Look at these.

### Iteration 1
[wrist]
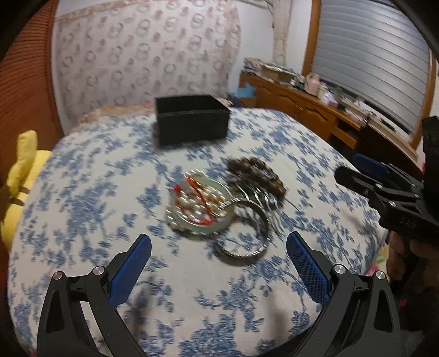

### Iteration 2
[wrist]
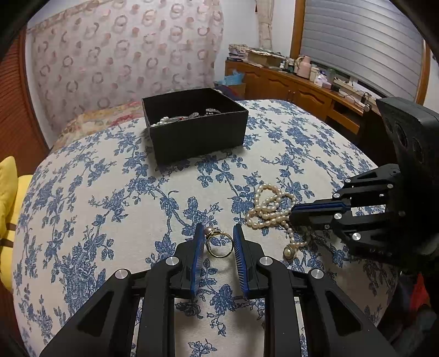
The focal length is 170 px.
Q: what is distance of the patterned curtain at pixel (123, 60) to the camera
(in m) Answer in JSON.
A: {"value_m": 1.222}
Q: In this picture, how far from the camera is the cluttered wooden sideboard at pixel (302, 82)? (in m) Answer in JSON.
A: {"value_m": 1.113}
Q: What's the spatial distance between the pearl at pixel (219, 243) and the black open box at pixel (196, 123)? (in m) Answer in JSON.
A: {"value_m": 0.132}
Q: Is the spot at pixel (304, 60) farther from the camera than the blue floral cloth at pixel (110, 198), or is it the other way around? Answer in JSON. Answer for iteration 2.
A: {"value": "spot at pixel (304, 60)"}
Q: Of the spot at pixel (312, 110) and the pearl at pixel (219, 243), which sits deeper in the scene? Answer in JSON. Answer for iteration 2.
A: {"value": "spot at pixel (312, 110)"}
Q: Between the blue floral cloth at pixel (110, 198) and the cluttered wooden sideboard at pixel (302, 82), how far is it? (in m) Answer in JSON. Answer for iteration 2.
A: {"value_m": 1.549}
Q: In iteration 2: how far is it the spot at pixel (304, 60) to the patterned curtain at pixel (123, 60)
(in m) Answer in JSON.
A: {"value_m": 1.876}
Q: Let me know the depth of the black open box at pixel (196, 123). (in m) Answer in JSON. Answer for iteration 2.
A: {"value_m": 0.184}
